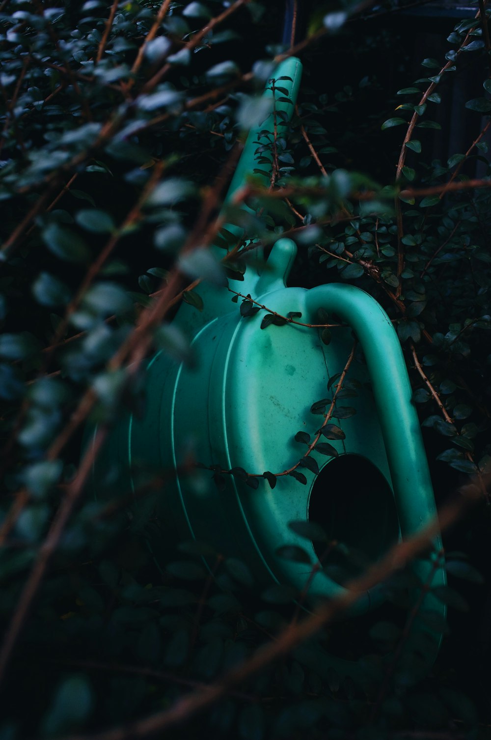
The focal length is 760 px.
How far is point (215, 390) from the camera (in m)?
0.57
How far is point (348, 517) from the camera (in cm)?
68.3
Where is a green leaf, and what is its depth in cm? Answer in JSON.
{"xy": [69, 705], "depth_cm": 29.9}
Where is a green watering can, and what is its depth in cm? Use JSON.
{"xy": [266, 427], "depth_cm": 55.1}
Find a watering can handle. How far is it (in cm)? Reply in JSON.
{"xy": [392, 416], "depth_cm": 52.0}
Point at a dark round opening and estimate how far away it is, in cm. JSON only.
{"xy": [353, 515], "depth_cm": 67.7}
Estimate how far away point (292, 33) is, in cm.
78.3
